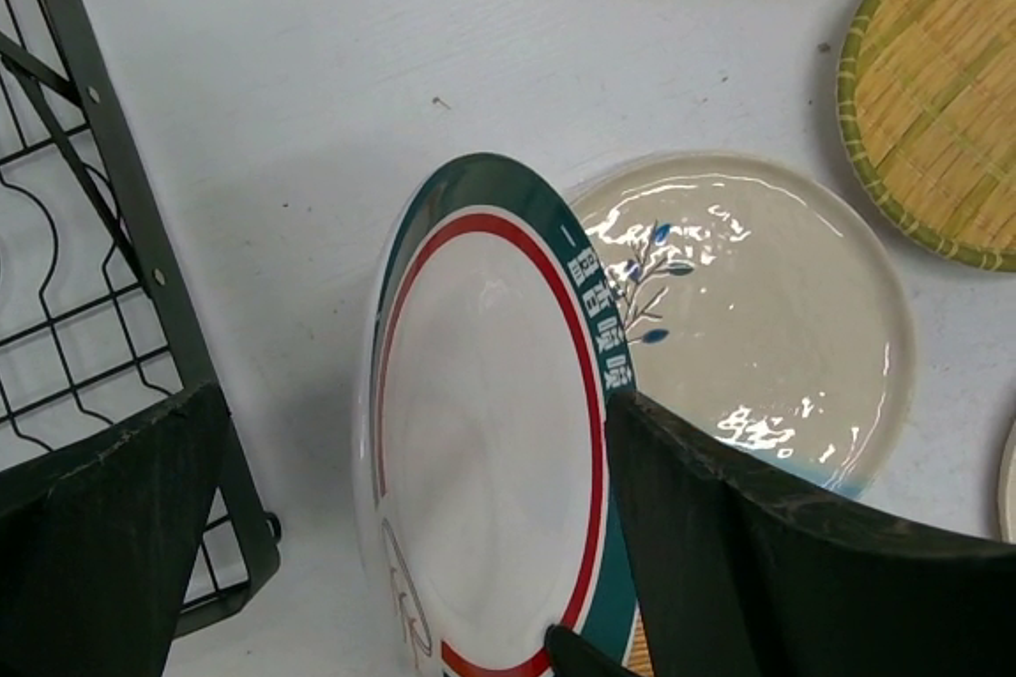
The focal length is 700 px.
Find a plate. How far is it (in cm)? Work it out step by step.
Position in the image: (758, 292)
Edge pixels: (576, 200), (910, 395)
Size in the image = √((910 − 576)² + (395 − 200)²) = 387 px
True size ≈ 19.9 cm
Depth = focal length × true size / size in the image = 700 × 19.9 / 387 = 36.0 cm
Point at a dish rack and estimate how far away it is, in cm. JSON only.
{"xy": [39, 317], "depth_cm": 36.3}
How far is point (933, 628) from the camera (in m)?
0.051
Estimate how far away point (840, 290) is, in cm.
35.5
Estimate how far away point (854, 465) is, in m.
0.354
